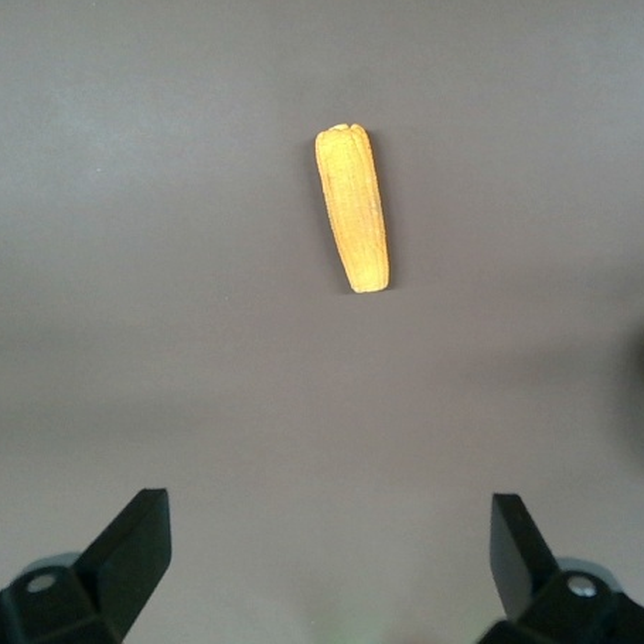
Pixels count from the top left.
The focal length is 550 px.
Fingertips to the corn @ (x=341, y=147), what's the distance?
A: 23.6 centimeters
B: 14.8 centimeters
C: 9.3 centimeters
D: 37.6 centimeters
D
